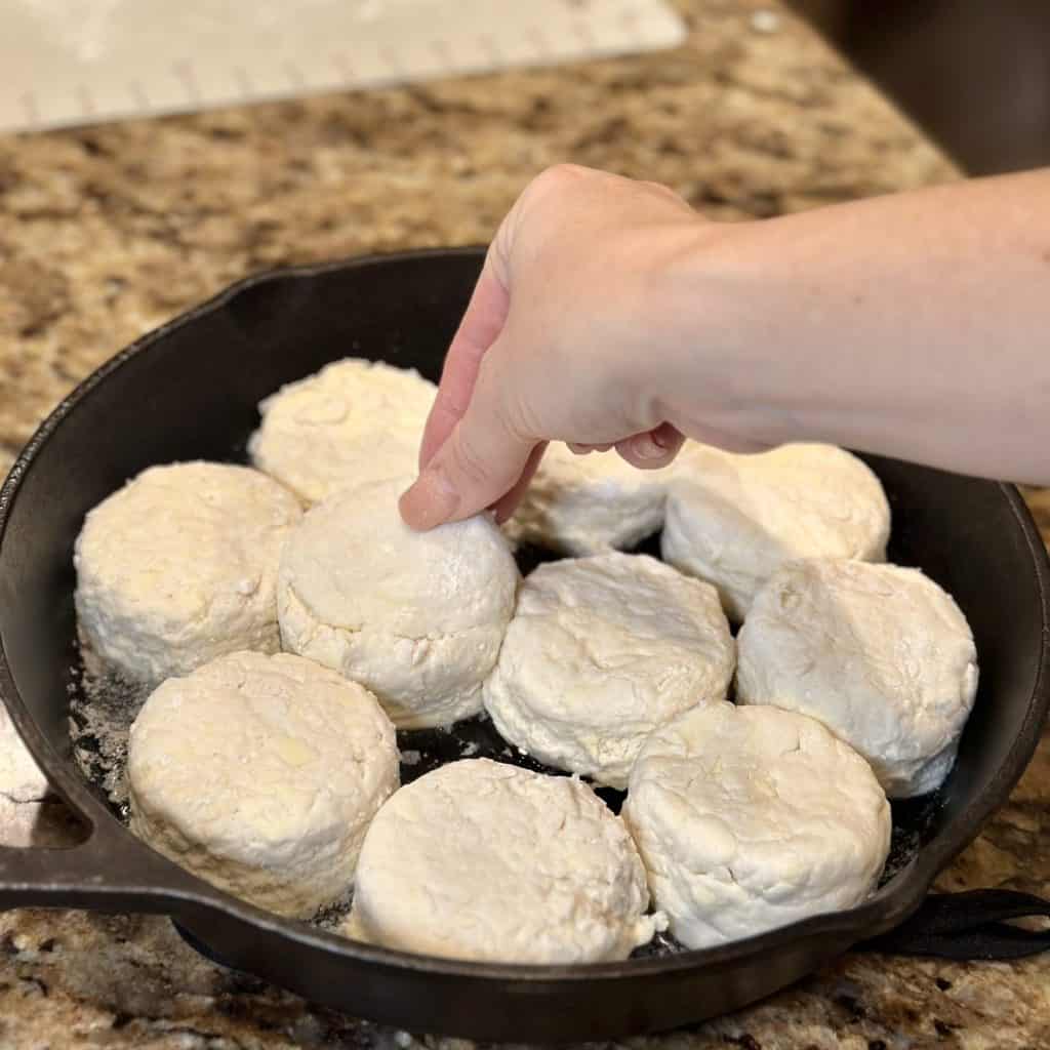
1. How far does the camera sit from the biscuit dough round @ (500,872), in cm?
It's about 47.1 cm away.
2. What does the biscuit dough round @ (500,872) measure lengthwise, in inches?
Maybe 2.6 in.
